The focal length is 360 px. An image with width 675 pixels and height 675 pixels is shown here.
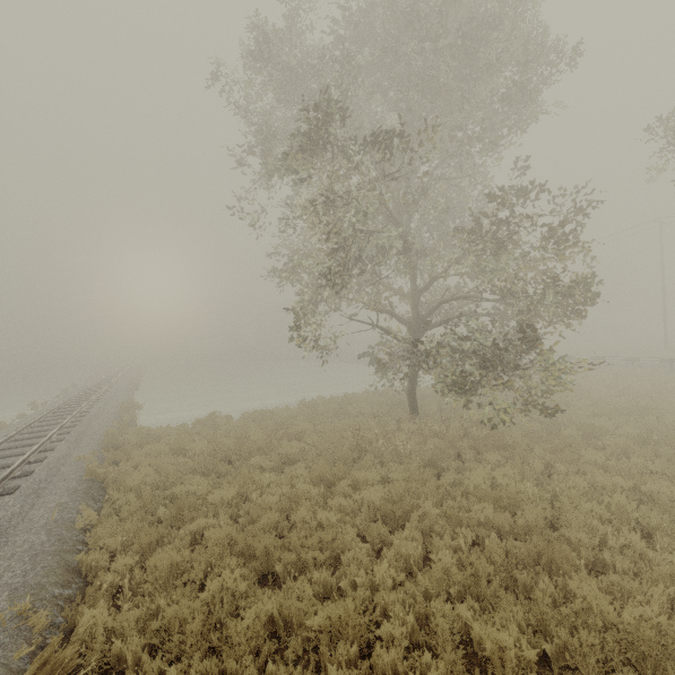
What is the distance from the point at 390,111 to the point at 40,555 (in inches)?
628

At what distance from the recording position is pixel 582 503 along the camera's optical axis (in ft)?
22.9

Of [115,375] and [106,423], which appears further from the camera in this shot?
[115,375]

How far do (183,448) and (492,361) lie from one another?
10.8 metres

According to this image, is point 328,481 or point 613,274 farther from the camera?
point 613,274

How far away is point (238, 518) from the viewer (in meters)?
8.13

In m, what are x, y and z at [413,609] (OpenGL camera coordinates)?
(1.07, -3.87, -5.12)

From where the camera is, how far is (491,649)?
403cm

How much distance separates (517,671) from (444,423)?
8563 mm

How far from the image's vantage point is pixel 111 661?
4458 millimetres

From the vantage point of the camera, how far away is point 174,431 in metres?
15.2

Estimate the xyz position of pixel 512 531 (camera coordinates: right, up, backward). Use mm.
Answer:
(3142, -3509, -6555)

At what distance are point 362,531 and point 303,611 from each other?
2.44 m

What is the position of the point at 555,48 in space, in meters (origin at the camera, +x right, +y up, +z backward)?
(6.87, 9.12, -11.69)

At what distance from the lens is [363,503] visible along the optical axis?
25.4 feet

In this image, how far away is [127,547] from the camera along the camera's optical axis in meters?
7.05

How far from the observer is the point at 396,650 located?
162 inches

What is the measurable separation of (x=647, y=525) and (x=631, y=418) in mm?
7830

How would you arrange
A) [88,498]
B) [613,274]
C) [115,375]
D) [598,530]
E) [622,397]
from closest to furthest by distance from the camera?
[598,530]
[88,498]
[622,397]
[115,375]
[613,274]

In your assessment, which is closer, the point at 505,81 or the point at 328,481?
the point at 328,481

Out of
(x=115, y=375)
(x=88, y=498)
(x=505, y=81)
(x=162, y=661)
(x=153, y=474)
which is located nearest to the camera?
(x=162, y=661)

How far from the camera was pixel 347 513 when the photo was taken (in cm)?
759
